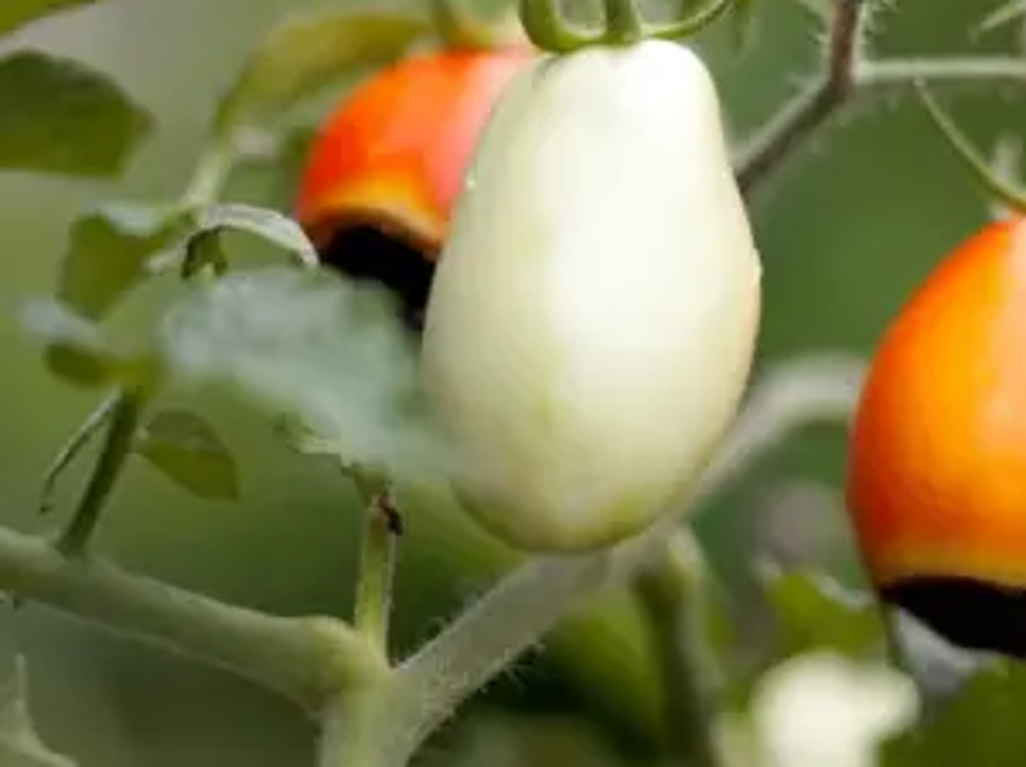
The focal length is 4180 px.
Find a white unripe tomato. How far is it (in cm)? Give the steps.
Pixel: (594, 301)
Opposite edges: (553, 547), (642, 42)
Apparent span = √((642 − 553)² + (547 − 42)²) = 513 px
True span ≈ 6.0 cm
Depth = focal length × true span ÷ apparent span = 4180 × 6.0 ÷ 513 = 48.9 cm
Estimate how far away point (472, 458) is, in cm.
48.6
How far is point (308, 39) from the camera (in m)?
0.599
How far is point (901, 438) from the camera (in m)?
0.524
